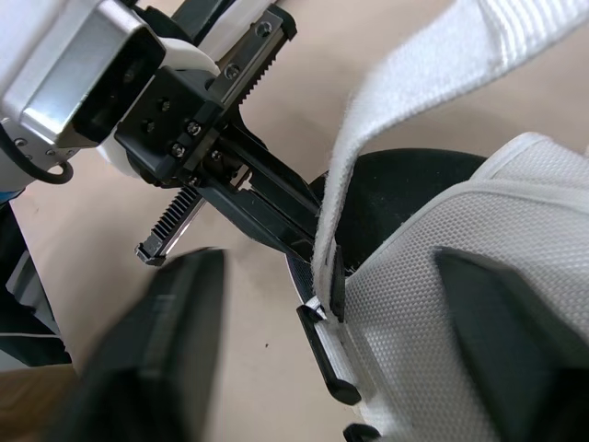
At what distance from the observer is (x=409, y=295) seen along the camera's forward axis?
10.6 cm

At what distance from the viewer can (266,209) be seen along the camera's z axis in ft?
0.459

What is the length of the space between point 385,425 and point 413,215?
0.071 meters

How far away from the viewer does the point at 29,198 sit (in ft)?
1.235

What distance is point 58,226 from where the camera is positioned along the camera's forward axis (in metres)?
0.321

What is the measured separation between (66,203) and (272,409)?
290 mm

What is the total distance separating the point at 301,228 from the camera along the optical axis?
13.6cm

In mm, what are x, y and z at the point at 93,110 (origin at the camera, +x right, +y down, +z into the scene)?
(-57, -32, 101)

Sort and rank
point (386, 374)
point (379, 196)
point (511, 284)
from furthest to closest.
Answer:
point (379, 196) → point (386, 374) → point (511, 284)

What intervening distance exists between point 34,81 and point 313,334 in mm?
102

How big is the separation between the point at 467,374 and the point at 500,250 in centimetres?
3.8

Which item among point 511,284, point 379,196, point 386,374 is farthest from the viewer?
point 379,196

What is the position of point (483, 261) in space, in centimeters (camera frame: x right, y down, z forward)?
(4.3, 0.9, 8.2)

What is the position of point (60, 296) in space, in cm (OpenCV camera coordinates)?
(-17.7, 5.5, 26.9)

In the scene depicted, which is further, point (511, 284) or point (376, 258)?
point (376, 258)

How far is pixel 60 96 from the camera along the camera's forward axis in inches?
3.57

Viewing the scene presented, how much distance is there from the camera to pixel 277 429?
5.73 inches

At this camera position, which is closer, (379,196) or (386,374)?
(386,374)

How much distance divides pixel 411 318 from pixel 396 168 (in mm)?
65

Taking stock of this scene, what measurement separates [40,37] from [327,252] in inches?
3.58

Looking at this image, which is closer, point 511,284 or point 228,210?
point 511,284

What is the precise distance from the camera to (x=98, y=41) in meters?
0.090

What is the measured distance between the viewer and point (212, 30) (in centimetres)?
31.4
